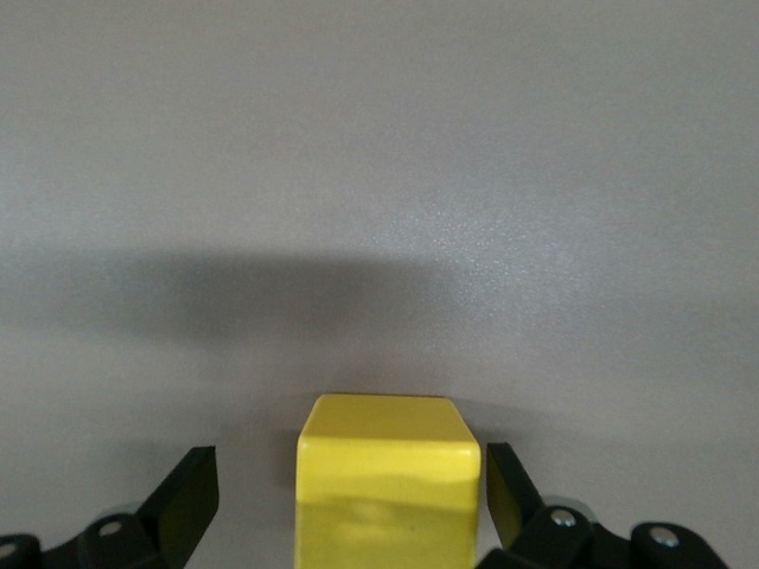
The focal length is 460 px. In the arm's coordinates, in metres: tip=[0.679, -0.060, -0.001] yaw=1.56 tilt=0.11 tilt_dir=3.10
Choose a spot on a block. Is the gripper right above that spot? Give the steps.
Block: pixel (388, 474)
Spot straight below the gripper: (352, 453)
Error right in the picture ~ 0.012 m
Error up in the picture ~ 0.009 m (measured parallel to the ground, though from here the point appears below the landing spot)
Picture right, in the arm's axes = (cos(yaw), sin(yaw)) = (cos(1.56), sin(1.56)) = (0.011, 1.000)
Picture up, in the arm's axes = (-sin(yaw), cos(yaw)) = (-1.000, 0.011)
Move = error right * picture right + error up * picture up = 0.012 * (0.011, 1.000) + 0.009 * (-1.000, 0.011) = (-0.009, 0.012) m
Target = tip + move = (0.679, -0.060) + (-0.009, 0.012) = (0.670, -0.048) m
Distance to move = sqrt((-0.009)**2 + 0.012**2) = 0.015 m
Lined up (within 0.02 m)? 0.015 < 0.02, so yes
